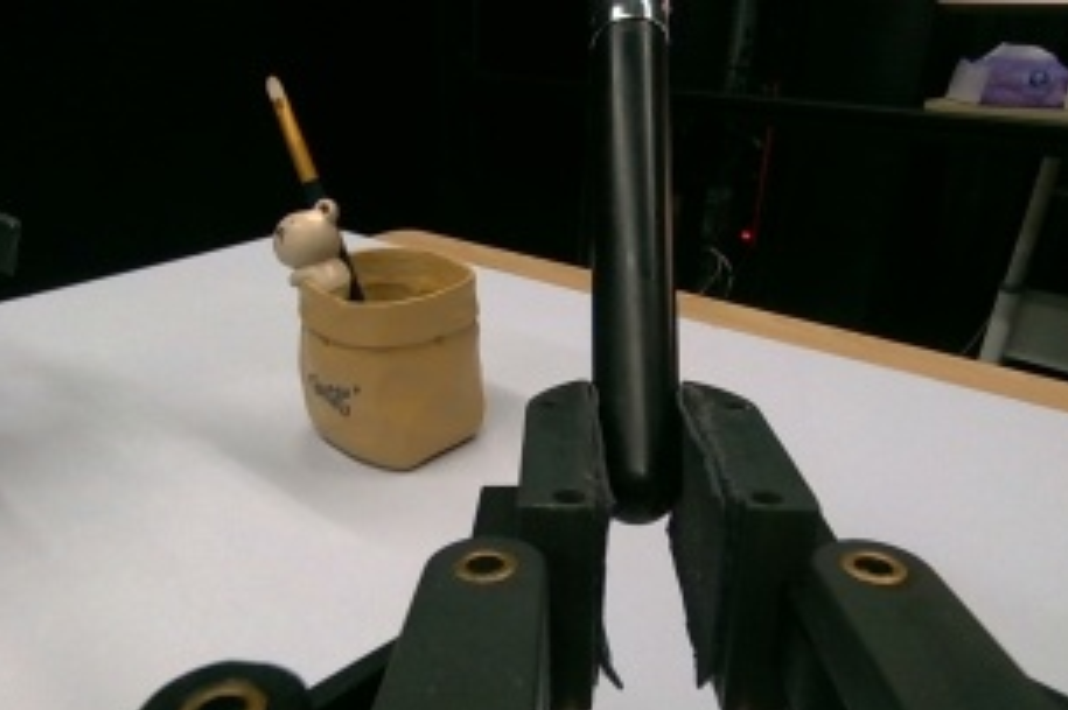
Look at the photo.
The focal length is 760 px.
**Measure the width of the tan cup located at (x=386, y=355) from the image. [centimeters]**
7 cm

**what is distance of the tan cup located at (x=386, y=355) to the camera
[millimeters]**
302 mm

